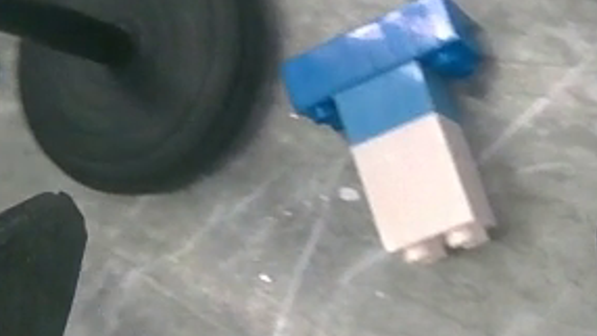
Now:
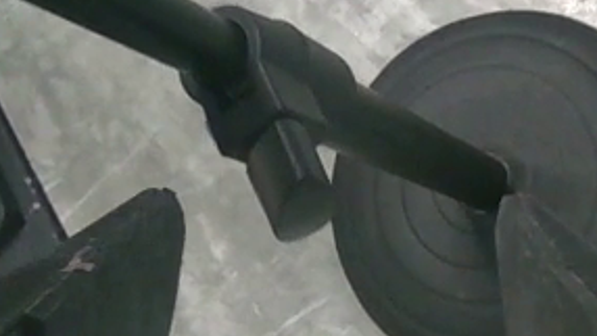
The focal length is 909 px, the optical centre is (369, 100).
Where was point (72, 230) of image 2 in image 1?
out of view
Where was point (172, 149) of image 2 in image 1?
out of view
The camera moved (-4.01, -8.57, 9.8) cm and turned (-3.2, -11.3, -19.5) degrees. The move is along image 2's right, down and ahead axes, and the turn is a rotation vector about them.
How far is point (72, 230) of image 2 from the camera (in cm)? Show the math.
Same point in image 1: out of view, so can't triangulate
Estimated depth ≈ 37.1 cm
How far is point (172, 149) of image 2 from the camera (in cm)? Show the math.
Same point in image 1: out of view, so can't triangulate
Estimated depth ≈ 35.7 cm
